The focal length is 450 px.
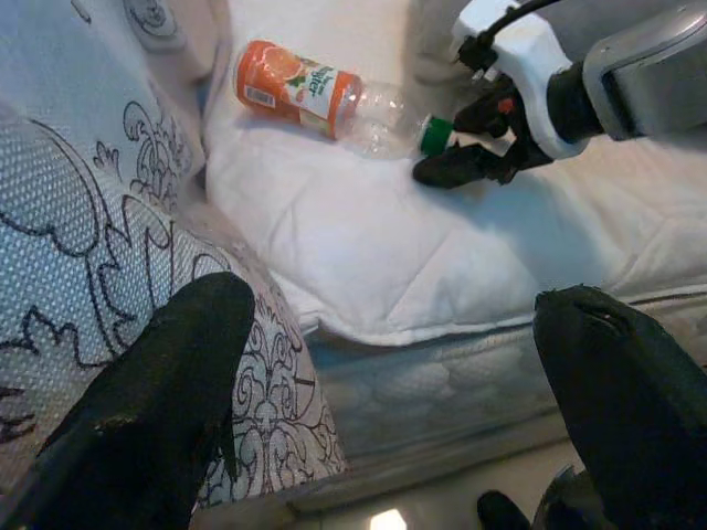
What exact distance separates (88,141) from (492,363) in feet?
1.163

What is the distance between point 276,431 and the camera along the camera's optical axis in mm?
199

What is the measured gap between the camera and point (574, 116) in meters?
0.261

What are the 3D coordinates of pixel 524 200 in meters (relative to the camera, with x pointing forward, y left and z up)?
(0.371, -0.137, 0.054)

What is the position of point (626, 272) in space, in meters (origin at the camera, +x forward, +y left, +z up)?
(0.375, -0.225, -0.005)

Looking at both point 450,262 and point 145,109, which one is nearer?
point 145,109

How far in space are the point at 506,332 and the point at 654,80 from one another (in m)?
0.221

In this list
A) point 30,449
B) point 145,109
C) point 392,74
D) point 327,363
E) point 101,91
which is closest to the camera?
point 30,449

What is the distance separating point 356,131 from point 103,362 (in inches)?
12.87

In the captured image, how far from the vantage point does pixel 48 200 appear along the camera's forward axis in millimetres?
87

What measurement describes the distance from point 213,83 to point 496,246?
11.78 inches

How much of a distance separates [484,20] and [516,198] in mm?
154

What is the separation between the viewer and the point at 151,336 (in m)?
0.072

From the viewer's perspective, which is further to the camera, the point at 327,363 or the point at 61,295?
the point at 327,363

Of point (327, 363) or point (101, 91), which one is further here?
point (327, 363)

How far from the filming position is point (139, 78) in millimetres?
240

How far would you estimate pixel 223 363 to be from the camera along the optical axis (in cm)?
8.4

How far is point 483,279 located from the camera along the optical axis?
347 millimetres

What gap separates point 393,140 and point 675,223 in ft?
0.834

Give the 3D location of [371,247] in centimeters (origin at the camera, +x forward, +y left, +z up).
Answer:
(33.9, -1.1, 1.4)

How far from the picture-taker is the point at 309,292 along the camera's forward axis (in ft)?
1.052

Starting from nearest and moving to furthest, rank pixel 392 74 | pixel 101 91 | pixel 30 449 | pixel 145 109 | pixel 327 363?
pixel 30 449 → pixel 101 91 → pixel 145 109 → pixel 327 363 → pixel 392 74

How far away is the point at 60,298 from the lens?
3.35 inches
